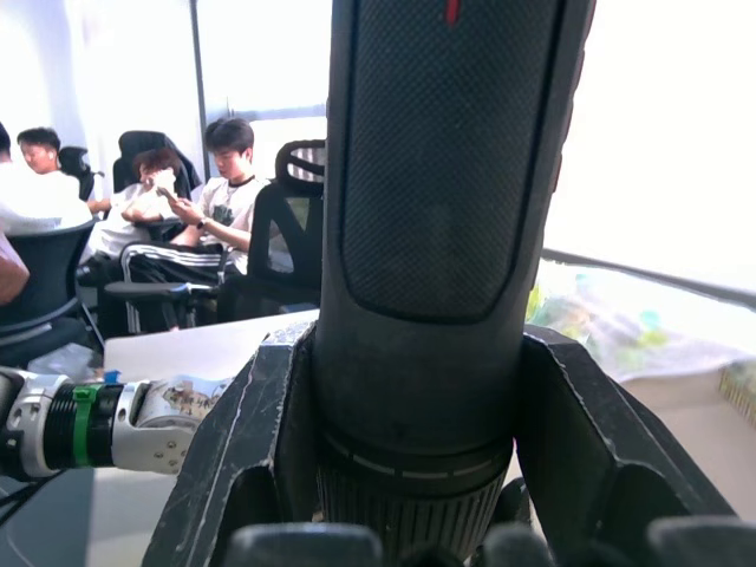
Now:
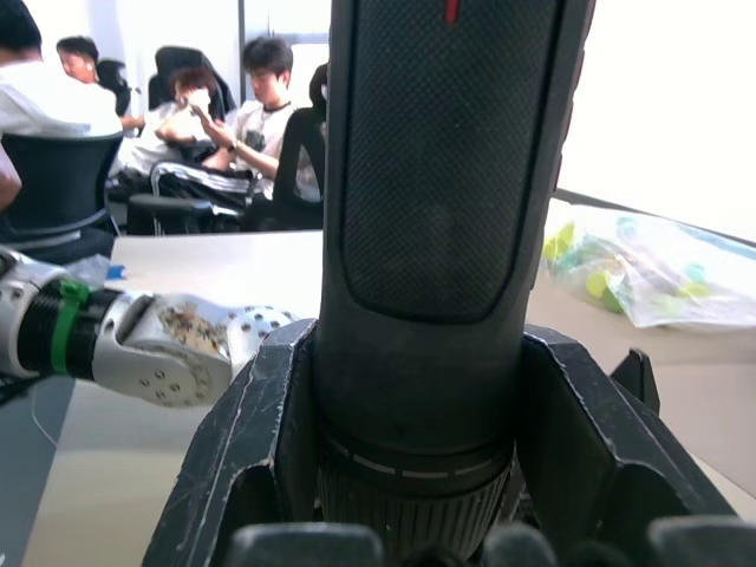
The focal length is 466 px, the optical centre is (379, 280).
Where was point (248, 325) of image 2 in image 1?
hidden
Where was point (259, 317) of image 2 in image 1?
hidden
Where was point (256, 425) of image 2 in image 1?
on the gripper
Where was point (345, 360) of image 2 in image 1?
on the gripper
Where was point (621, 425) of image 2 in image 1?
on the gripper
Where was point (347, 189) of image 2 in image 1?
on the gripper
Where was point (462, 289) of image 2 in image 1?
on the gripper
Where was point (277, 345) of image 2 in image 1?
on the gripper
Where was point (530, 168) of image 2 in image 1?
on the gripper
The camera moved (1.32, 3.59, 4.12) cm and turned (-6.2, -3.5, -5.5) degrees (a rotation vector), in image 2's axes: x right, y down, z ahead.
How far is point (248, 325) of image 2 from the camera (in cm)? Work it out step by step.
Same point in image 1: hidden, so can't triangulate
Estimated depth ≈ 27.7 cm
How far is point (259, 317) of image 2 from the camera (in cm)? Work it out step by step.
Same point in image 1: hidden, so can't triangulate
Estimated depth ≈ 28.1 cm
